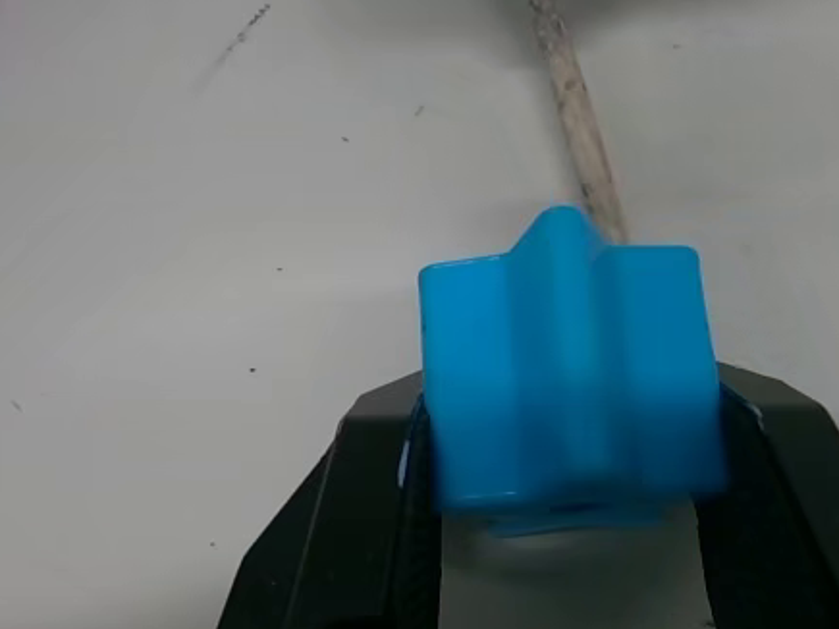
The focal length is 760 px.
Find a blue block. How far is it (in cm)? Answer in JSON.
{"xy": [571, 381], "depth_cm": 7.0}
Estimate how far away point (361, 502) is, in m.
0.067
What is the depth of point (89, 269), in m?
0.109
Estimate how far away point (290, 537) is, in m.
0.065
